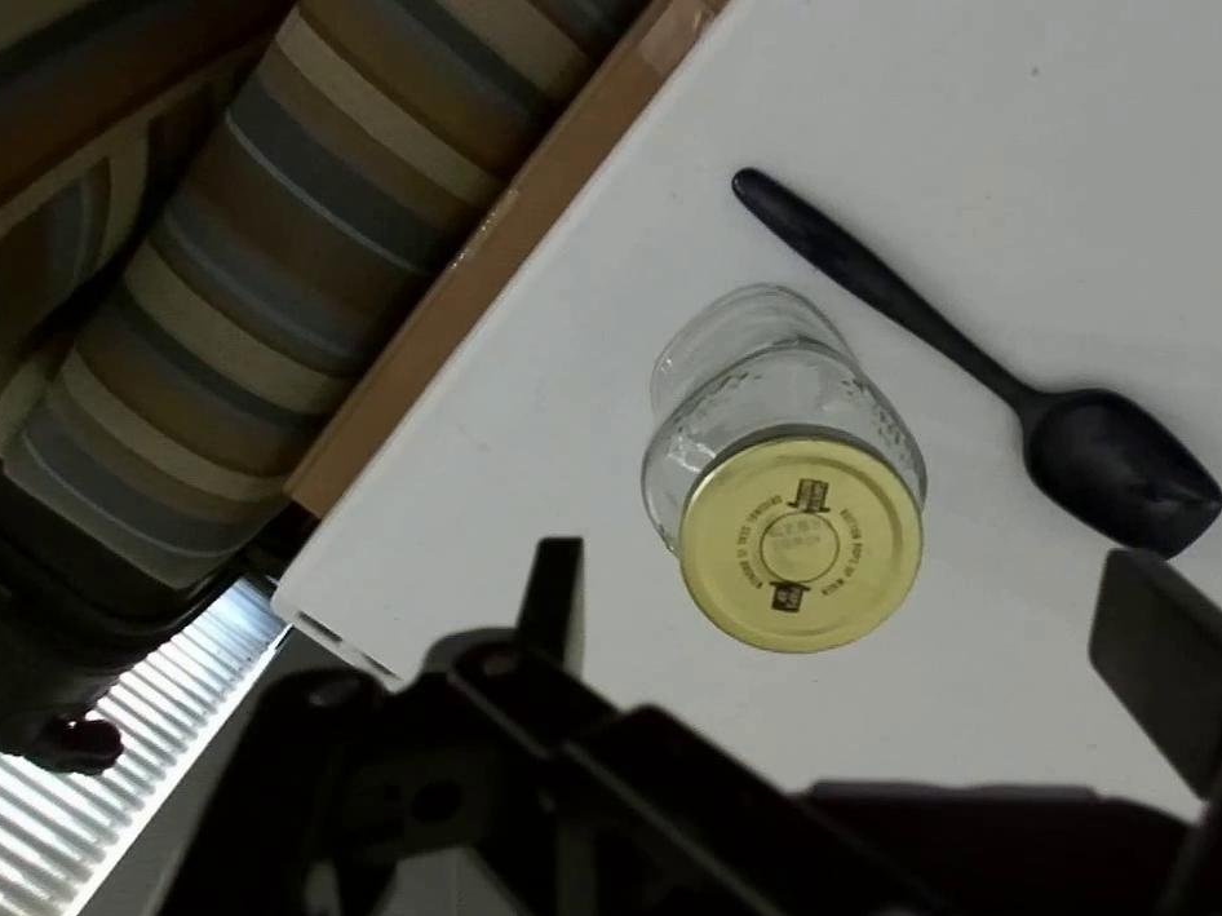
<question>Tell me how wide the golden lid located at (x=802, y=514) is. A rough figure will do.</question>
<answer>64 millimeters.</answer>
